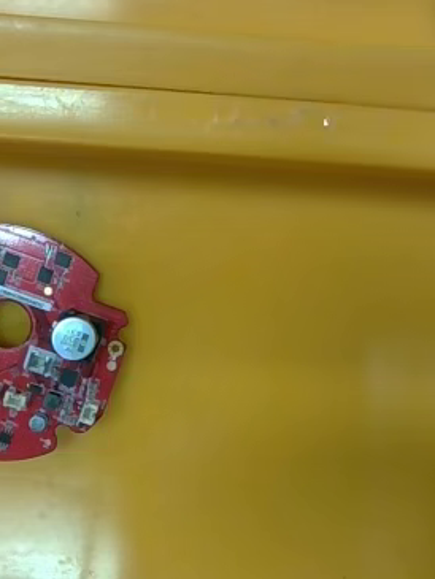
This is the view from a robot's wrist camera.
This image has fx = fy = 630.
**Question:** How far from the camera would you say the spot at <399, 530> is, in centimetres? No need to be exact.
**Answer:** roughly 27 centimetres

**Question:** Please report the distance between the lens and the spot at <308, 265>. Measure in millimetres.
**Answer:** roughly 243 millimetres

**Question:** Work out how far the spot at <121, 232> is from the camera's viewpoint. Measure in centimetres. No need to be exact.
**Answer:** roughly 24 centimetres

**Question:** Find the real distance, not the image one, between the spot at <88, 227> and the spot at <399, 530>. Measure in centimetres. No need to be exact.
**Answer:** roughly 19 centimetres

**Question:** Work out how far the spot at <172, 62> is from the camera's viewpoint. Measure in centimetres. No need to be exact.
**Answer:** roughly 17 centimetres

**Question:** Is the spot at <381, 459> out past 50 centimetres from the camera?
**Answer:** no

